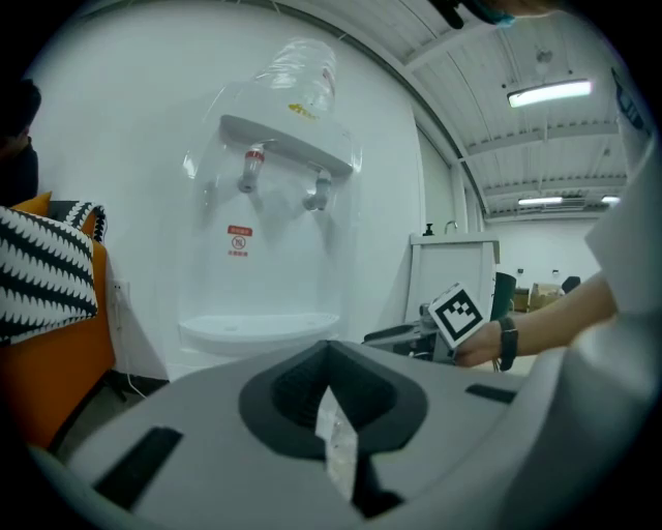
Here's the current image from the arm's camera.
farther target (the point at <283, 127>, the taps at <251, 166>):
The point at <283, 127>.
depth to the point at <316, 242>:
10.8 inches.
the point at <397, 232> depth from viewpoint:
33.3 inches.
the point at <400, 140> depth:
36.2 inches.
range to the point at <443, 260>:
30.4 inches.
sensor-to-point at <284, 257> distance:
9.6 inches.
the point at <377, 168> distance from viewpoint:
29.9 inches.
